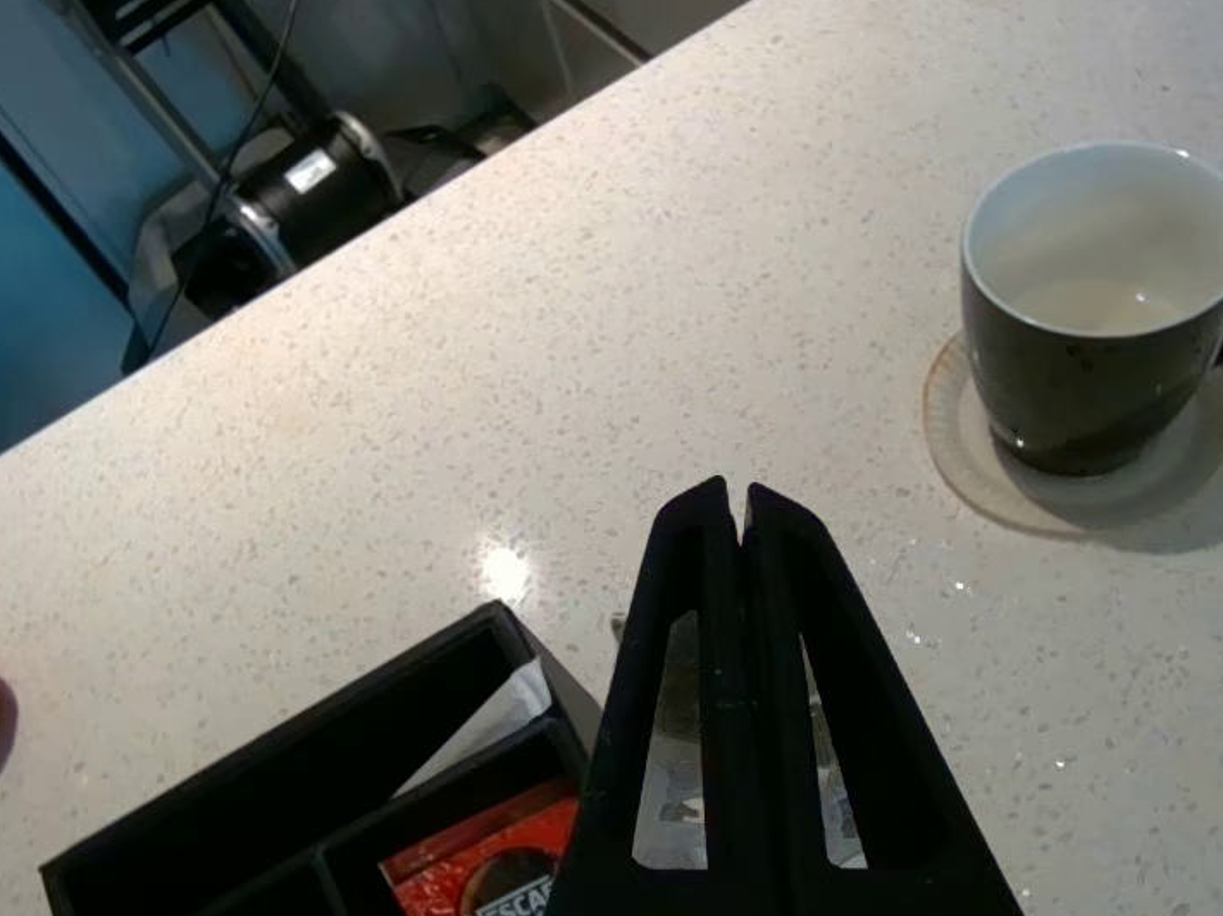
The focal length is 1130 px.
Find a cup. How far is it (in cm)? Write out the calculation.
Pixel: (1110, 241)
Edges: (1007, 175), (1197, 389)
Span in the image = √((1197 − 1007)² + (389 − 175)²) = 286 px
Physical span ≈ 9.8 cm
Distance from the camera = focal length × physical span / span in the image = 1130 × 9.8 / 286 = 38.7 cm
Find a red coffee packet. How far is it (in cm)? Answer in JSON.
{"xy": [474, 873], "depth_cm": 33.6}
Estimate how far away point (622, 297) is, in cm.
53.3
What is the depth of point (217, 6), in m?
1.234
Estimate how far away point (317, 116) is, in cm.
125.2
